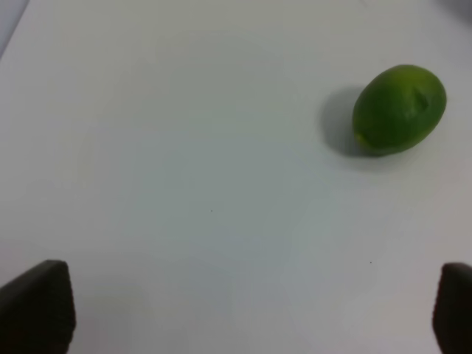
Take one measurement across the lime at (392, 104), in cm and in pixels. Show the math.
Actual span ≈ 6.4 cm
Edges: (370, 82), (424, 137)
Span in pixels = sqrt((424 - 370)^2 + (137 - 82)^2) = 77 px
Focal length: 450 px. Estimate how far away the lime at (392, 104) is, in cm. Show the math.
Depth = focal length * actual span / span in pixels = 450 * 6.4 / 77 = 37.4 cm
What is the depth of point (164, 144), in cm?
41.6
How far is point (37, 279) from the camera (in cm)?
10.6
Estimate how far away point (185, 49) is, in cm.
46.6
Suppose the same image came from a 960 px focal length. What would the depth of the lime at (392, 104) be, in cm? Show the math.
Depth = focal length * actual span / span in pixels = 960 * 6.4 / 77 = 79.8 cm
